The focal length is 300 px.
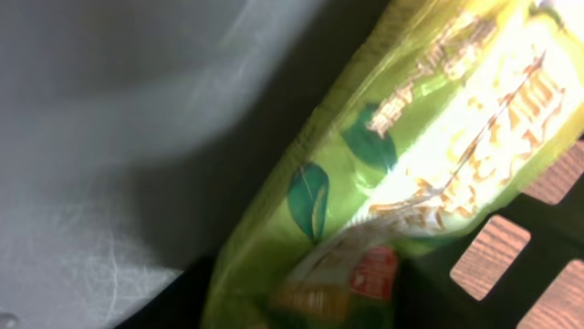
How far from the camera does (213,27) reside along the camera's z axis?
0.08 meters

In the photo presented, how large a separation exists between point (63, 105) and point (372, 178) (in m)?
0.08

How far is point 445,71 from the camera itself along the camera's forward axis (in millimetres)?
64

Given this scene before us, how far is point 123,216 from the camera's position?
8.6 centimetres

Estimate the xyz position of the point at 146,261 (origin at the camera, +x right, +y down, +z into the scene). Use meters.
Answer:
(-0.046, 0.030, 0.092)

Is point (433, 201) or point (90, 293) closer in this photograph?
point (433, 201)

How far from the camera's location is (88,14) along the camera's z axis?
69 millimetres

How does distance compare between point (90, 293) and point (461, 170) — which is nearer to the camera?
point (461, 170)

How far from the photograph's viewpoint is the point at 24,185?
0.08 m

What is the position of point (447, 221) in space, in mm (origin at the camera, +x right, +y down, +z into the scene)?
(38, 14, 73)

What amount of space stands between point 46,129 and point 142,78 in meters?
0.03

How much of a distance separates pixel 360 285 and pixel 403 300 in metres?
0.01

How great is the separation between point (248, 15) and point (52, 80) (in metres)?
0.05

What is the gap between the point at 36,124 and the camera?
72 millimetres

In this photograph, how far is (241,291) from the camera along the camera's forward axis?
2.85 inches

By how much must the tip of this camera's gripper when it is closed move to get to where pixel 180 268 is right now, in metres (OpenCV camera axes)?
(-0.036, 0.000, 0.001)

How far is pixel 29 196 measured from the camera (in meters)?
0.08

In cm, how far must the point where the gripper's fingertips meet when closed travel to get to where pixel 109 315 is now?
6.1

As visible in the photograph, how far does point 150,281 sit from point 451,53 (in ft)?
0.35

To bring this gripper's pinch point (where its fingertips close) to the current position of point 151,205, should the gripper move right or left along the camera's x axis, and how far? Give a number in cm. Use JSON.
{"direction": "left", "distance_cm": 4.1}

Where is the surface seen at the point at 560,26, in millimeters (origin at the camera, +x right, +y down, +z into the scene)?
(60, -31, 65)

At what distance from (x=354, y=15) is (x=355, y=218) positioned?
57 millimetres

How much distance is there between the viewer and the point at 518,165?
0.07 metres
